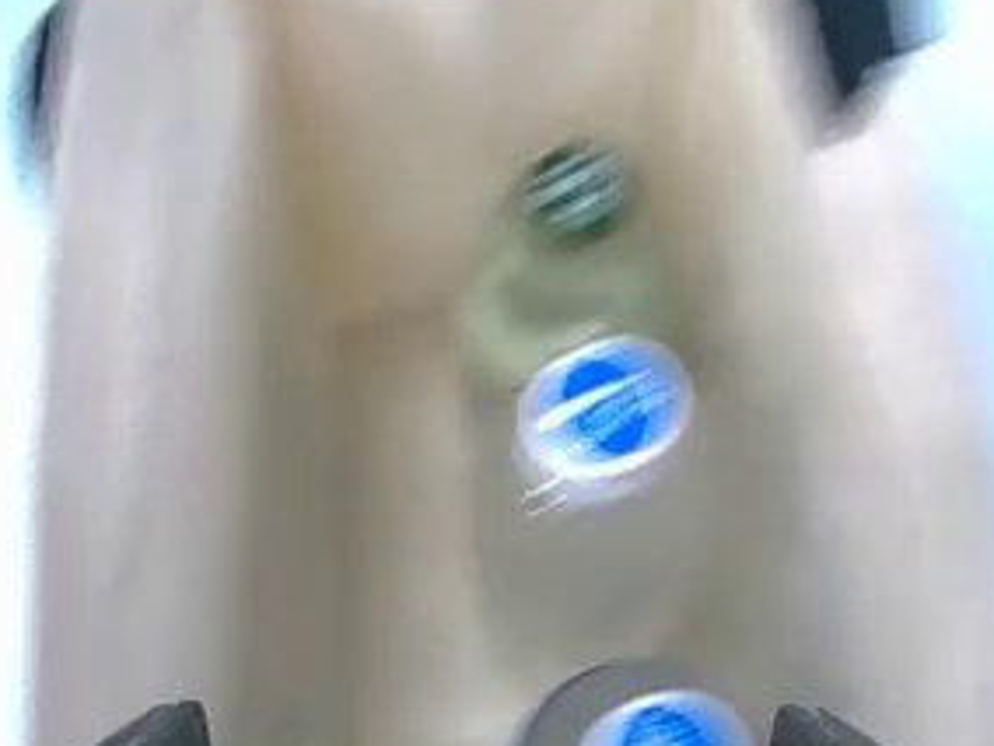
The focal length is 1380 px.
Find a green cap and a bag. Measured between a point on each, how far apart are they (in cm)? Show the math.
Green cap: pixel (579, 183), depth ~ 34.3 cm
Bag: pixel (330, 33), depth ~ 33.7 cm
Difference in the image plane ~ 7.1 cm
Depth difference = 34.3 - 33.7 = 0.6 cm
Distance = sqrt(difference in the image plane**2 + depth difference**2) = sqrt(7.1**2 + 0.6**2) = 7.1 cm
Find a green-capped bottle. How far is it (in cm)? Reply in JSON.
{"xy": [572, 271], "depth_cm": 35.6}
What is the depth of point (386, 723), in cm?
47.1
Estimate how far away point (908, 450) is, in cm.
26.6
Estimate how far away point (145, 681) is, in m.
0.261
